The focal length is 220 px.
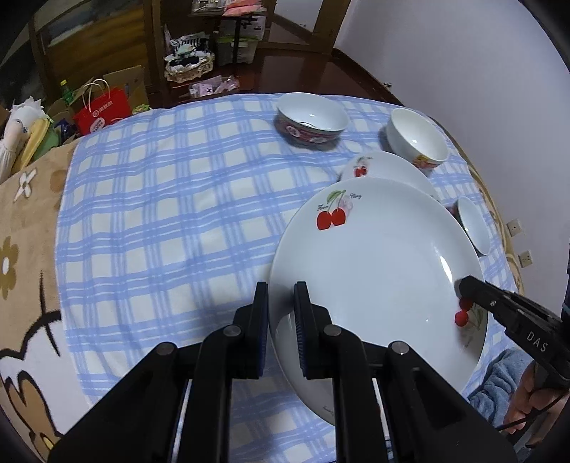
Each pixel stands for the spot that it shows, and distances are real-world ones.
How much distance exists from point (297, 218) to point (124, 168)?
0.281 metres

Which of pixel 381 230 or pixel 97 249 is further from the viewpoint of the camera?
pixel 97 249

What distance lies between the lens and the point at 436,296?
0.480 feet

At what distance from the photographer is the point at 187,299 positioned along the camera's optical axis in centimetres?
20.6

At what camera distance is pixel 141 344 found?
0.176 m

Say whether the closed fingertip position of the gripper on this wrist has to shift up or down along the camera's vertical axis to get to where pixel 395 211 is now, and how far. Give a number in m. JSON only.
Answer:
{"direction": "up", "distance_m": 0.051}

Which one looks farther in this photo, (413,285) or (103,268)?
(103,268)

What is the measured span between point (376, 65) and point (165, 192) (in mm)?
1872

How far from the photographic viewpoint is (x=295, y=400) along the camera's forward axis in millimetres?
181

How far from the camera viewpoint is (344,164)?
31.1 centimetres

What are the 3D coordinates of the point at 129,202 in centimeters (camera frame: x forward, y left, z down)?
(23.7, 20.1, -3.9)

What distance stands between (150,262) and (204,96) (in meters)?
0.934

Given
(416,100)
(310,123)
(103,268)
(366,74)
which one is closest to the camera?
(103,268)

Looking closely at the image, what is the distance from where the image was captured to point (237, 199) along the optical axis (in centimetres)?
26.1

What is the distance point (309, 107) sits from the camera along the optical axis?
0.326m

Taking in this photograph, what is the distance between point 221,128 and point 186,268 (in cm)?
21.5

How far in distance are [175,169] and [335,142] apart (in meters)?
0.253

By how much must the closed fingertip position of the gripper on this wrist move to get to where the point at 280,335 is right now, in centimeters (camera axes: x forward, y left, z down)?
(-2.3, 0.1, 2.0)

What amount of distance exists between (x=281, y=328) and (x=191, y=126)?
0.321 meters

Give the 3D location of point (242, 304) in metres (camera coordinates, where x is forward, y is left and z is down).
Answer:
(0.214, 0.041, 0.074)

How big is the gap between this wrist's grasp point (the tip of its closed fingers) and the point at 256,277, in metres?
0.101

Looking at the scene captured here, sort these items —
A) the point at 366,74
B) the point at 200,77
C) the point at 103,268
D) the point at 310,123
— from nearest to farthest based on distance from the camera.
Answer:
1. the point at 103,268
2. the point at 310,123
3. the point at 200,77
4. the point at 366,74

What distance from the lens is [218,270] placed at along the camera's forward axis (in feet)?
0.736

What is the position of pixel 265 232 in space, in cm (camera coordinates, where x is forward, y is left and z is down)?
(25.0, 1.9, 0.0)

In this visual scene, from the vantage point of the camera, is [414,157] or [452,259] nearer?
[452,259]

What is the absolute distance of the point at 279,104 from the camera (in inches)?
11.46

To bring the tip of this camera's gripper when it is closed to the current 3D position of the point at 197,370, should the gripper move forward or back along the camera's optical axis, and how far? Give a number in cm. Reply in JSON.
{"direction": "back", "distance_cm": 7.7}
